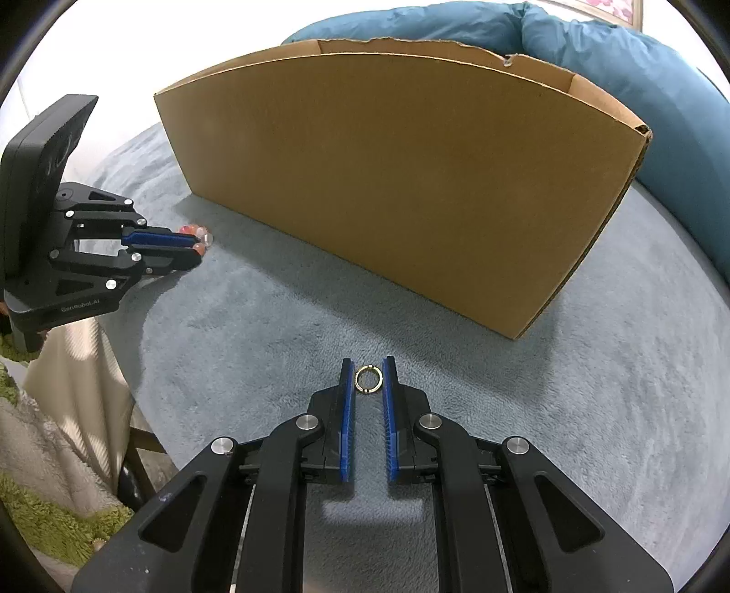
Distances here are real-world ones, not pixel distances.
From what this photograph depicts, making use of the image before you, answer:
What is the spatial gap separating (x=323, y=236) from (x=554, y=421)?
151 mm

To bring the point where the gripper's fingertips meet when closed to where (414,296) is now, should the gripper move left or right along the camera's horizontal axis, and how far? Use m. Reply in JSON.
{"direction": "right", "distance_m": 0.019}

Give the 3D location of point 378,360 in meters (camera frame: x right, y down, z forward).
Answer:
(0.002, 0.027, 0.123)

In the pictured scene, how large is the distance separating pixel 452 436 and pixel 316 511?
0.064 meters

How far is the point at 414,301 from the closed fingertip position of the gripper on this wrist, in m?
0.042

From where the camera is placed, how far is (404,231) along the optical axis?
111mm

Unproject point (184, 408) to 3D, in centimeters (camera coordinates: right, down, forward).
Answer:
(-9.4, 5.4, 10.8)

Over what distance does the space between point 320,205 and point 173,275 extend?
0.386 ft

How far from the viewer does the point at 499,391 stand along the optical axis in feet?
0.369

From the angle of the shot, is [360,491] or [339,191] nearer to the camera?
[360,491]

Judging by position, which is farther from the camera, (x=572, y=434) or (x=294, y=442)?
(x=572, y=434)

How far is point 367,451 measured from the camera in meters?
0.100

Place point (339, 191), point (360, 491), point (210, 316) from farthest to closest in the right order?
point (210, 316) > point (339, 191) > point (360, 491)

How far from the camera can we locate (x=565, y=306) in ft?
0.449

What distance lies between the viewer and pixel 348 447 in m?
0.076

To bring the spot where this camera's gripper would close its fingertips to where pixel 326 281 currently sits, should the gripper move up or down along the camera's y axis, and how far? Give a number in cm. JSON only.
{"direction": "up", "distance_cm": 4.7}

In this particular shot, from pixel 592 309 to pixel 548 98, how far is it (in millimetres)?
142

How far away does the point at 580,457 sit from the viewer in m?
0.089

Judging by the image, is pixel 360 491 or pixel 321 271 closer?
pixel 360 491

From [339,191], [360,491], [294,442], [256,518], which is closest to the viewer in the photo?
[256,518]

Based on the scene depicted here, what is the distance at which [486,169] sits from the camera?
0.230 ft

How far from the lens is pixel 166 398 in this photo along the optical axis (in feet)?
0.362

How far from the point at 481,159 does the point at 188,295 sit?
0.552 ft

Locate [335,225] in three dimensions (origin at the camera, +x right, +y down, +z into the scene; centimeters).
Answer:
(-1.9, -3.7, 13.4)

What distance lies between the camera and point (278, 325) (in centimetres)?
13.4

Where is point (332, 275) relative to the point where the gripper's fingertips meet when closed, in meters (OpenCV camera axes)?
(-0.023, -0.050, 0.021)

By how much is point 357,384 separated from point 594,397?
123 mm
